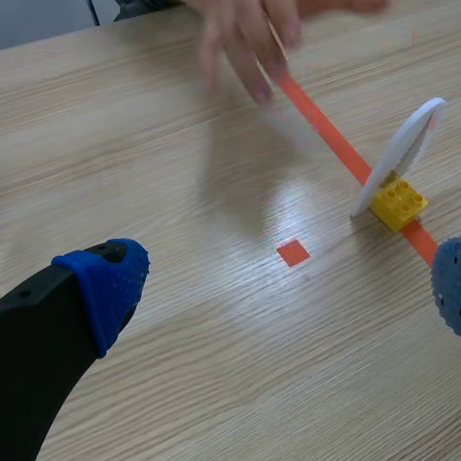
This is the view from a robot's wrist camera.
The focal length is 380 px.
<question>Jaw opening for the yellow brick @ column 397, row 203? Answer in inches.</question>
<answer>approximately 1.3 in</answer>
